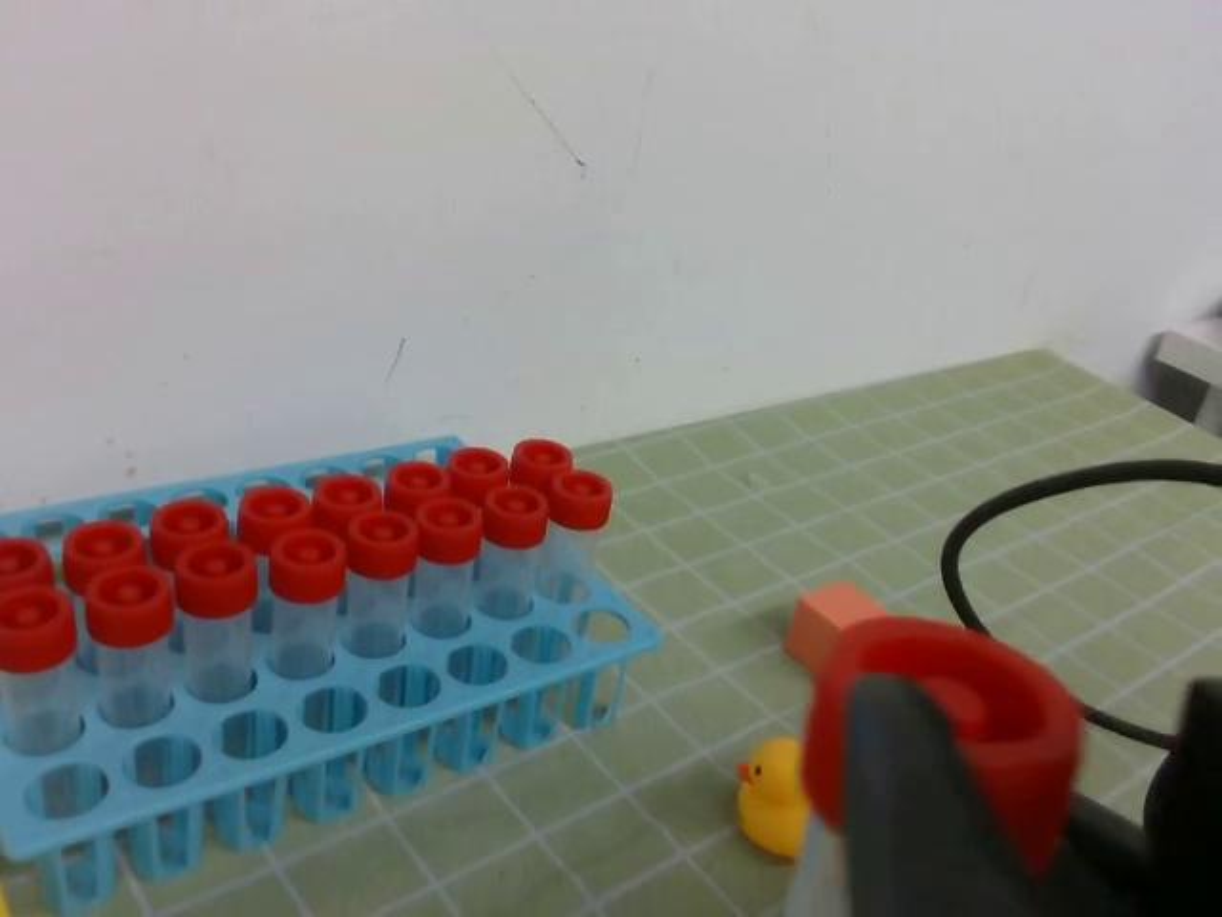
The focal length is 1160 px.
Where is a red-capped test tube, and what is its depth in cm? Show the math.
Position in the image: (41, 696)
Edges: (33, 585), (43, 753)
Size in pixels = sqrt((43 - 33)^2 + (753 - 585)^2) = 168 px
True size ≈ 6.1 cm
Distance = focal length * true size / size in pixels = 1160 * 6.1 / 168 = 42.1 cm
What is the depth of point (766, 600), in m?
0.667
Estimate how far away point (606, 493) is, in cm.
53.2
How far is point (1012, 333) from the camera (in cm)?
107.8
